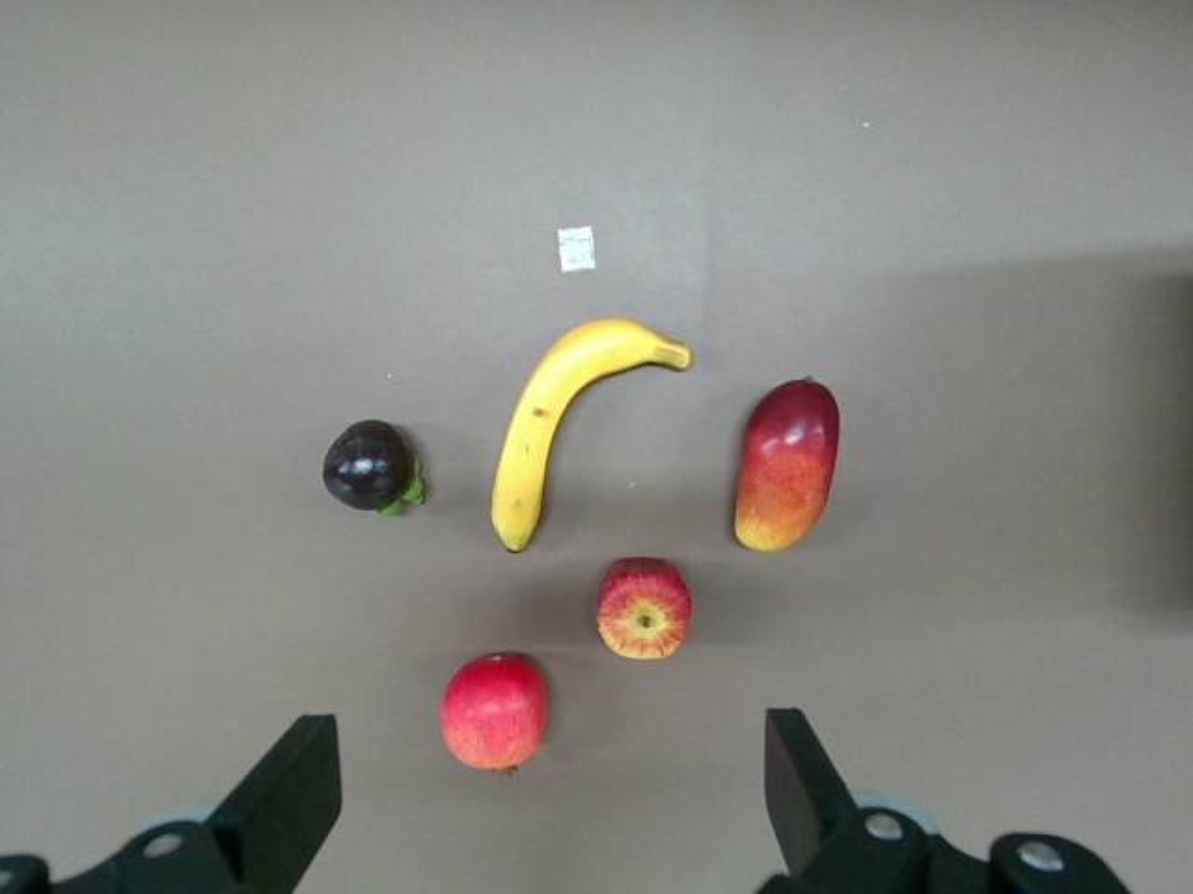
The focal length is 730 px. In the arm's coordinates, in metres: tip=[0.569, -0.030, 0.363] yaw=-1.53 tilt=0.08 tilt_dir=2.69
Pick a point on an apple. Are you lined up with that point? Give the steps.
Apple: pixel (644, 604)
Spot straight below the gripper: (607, 461)
Error right in the picture ≈ 0.024 m
Error up in the picture ≈ -0.087 m
Picture right, in the arm's axes = (cos(yaw), sin(yaw)) = (cos(-1.53), sin(-1.53)) = (0.041, -0.999)
Picture up, in the arm's axes = (-sin(yaw), cos(yaw)) = (0.999, 0.041)
Move = error right * picture right + error up * picture up = 0.024 * (0.041, -0.999) + (-0.087) * (0.999, 0.041) = (-0.086, -0.028) m
Target = tip + move = (0.569, -0.030) + (-0.086, -0.028) = (0.483, -0.058) m
Length of the move = sqrt((-0.086)^2 + (-0.028)^2) = 0.090 m
Lined up (within 0.02 m)? 0.090 >= 0.02, so no
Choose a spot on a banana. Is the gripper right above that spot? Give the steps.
Banana: pixel (599, 349)
Spot straight below the gripper: (607, 461)
Error right in the picture ≈ -0.003 m
Error up in the picture ≈ 0.082 m
Picture right, in the arm's axes = (cos(yaw), sin(yaw)) = (cos(-1.53), sin(-1.53)) = (0.041, -0.999)
Picture up, in the arm's axes = (-sin(yaw), cos(yaw)) = (0.999, 0.041)
Move = error right * picture right + error up * picture up = -0.003 * (0.041, -0.999) + 0.082 * (0.999, 0.041) = (0.082, 0.006) m
Target = tip + move = (0.569, -0.030) + (0.082, 0.006) = (0.651, -0.024) m
Length of the move = sqrt(0.082^2 + 0.006^2) = 0.082 m
Lined up (within 0.02 m)? 0.082 >= 0.02, so no
